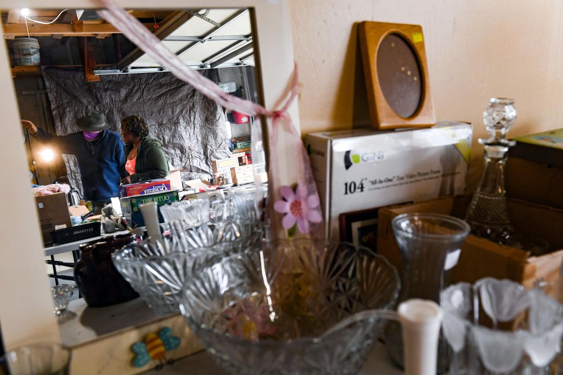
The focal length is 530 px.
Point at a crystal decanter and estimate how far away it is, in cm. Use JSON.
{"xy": [493, 175], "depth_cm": 100.9}
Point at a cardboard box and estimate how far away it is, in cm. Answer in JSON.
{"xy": [387, 167], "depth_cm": 103.3}
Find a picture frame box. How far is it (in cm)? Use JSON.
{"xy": [396, 74], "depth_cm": 105.3}
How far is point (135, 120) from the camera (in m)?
1.08
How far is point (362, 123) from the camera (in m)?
1.09
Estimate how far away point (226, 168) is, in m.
1.10
